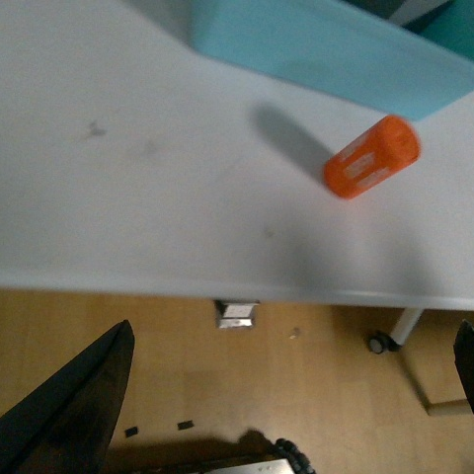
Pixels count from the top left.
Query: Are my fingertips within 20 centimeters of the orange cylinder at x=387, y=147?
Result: no
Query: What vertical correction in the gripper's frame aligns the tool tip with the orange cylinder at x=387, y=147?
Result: down: 2.2 centimeters
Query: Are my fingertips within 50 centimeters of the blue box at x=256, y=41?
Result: yes
